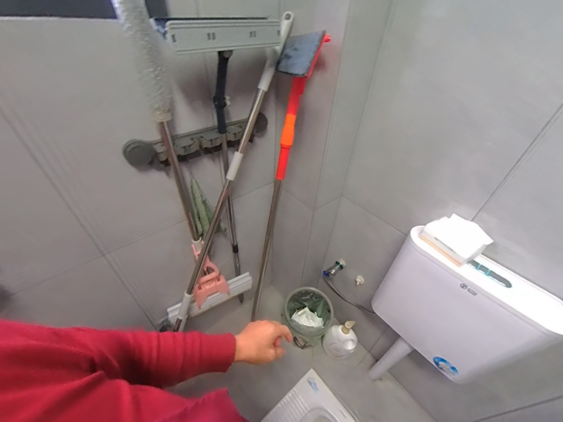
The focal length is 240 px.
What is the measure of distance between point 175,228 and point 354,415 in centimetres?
123.2

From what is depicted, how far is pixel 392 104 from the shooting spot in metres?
0.724

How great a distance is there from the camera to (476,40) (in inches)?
21.82

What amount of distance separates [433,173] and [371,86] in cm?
32.2

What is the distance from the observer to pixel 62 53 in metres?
0.456

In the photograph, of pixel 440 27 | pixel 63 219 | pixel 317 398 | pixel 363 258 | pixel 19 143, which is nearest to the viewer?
pixel 19 143

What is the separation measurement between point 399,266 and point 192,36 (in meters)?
0.828

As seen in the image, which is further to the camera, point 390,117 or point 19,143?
point 390,117

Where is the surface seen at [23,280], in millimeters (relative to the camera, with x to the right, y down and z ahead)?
(-694, 187, 639)

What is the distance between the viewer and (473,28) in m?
0.552

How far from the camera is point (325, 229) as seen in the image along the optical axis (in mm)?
1084

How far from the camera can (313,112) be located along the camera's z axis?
2.407 ft

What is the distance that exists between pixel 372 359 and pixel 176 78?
147.5 cm

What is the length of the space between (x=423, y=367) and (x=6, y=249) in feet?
5.126

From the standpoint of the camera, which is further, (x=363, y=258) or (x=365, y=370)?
(x=365, y=370)

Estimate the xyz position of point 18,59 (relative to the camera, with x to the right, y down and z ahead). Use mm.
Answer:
(-469, -270, 424)

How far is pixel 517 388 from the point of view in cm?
79.2

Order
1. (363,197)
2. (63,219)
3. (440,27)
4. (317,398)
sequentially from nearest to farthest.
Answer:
(440,27) → (63,219) → (363,197) → (317,398)

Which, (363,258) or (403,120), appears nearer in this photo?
(403,120)

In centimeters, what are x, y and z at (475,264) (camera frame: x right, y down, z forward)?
(52.0, 14.3, 63.6)

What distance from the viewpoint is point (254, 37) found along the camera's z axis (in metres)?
0.540

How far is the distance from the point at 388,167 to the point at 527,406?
2.900ft

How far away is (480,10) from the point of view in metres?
0.531
